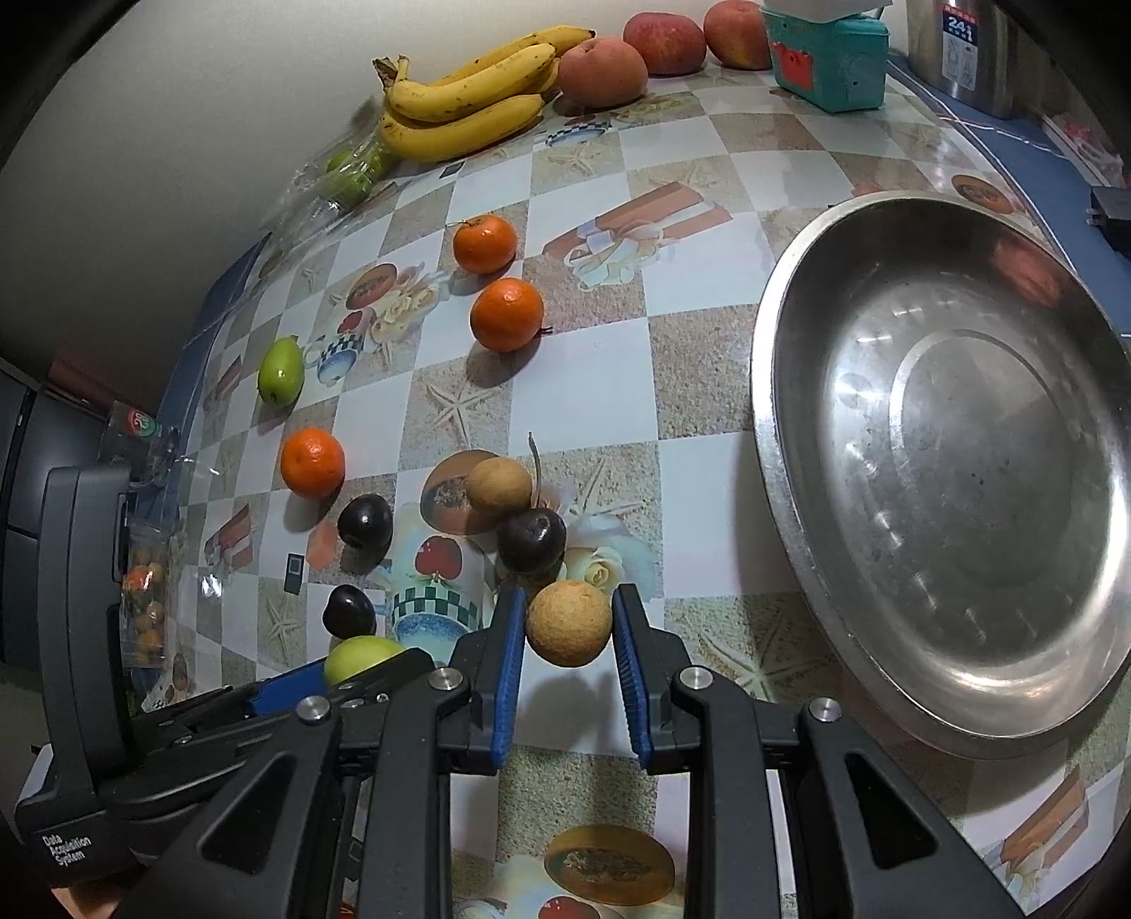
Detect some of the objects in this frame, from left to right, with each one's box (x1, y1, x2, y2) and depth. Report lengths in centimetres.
green jujube fruit: [257, 336, 305, 406]; 25.5 cm
clear plastic bag: [262, 98, 398, 257]; 31.2 cm
yellow banana bunch: [378, 93, 544, 163]; 28.5 cm

